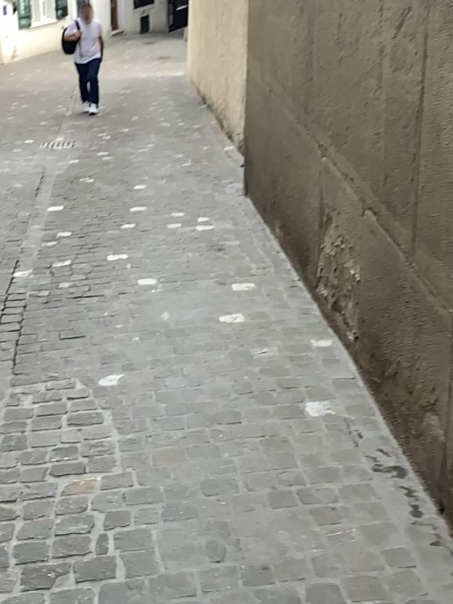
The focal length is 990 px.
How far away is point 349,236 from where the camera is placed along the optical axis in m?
3.79

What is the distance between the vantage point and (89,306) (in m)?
4.60

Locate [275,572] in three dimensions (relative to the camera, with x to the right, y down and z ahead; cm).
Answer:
(12, 66, 257)

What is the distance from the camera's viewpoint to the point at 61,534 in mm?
2771

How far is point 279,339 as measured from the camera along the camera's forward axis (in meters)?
4.15

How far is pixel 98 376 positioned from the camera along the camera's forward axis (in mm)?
3814

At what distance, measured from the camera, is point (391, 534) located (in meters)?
2.71

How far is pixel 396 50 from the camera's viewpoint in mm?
2992

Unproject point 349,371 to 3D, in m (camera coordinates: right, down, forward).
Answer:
(0.46, 0.26, 3.78)

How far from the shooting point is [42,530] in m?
2.80

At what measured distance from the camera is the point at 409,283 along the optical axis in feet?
9.82

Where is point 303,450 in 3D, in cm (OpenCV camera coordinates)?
(24, 46, 318)
